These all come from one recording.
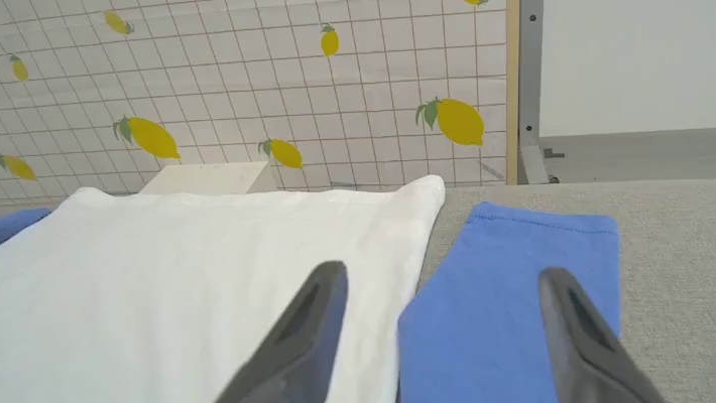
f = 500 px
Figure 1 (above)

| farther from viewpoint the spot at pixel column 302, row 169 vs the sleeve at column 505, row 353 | the spot at pixel column 302, row 169 |
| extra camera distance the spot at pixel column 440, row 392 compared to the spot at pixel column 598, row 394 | 14.9 centimeters |
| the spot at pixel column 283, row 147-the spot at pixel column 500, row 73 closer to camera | the spot at pixel column 500, row 73 |
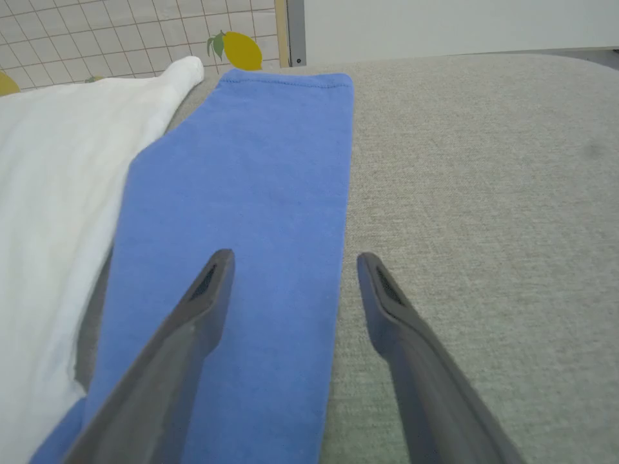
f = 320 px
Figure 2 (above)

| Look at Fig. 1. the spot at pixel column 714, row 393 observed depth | 20.0 centimeters |
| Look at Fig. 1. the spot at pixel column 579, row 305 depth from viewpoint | 9.0 centimeters |
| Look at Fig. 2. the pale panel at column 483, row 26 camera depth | 90.3 centimeters |
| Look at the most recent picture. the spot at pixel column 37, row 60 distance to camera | 64.3 centimeters |
